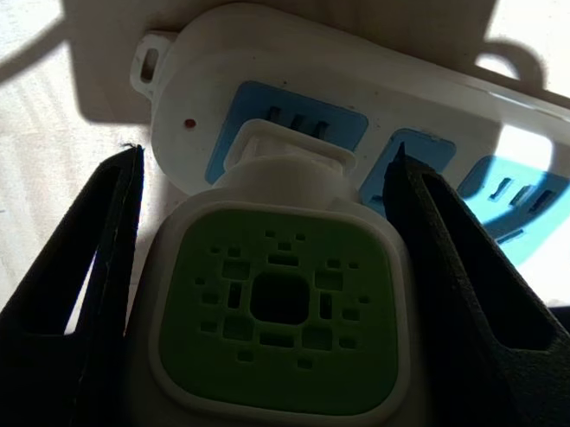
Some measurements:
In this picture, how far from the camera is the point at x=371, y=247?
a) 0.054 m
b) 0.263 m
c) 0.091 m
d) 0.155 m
c
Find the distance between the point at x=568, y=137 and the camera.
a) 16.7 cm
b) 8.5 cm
a
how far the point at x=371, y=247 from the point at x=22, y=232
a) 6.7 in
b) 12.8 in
a
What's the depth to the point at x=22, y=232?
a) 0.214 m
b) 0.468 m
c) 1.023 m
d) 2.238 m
a
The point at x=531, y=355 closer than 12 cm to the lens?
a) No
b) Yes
b
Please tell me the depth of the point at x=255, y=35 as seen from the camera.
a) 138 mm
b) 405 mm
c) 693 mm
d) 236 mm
a
